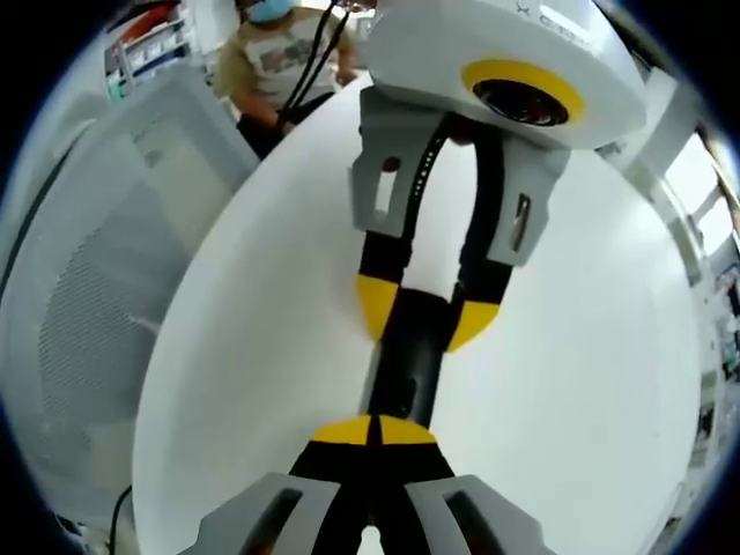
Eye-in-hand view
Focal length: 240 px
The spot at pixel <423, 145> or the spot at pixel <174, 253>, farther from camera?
the spot at pixel <174, 253>
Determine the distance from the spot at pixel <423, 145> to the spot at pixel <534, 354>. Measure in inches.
6.6 in
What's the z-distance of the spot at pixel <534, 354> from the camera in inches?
6.2 in
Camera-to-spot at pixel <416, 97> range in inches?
2.4 in
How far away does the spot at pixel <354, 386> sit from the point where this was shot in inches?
5.6 in
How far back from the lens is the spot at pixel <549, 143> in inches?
2.4 in
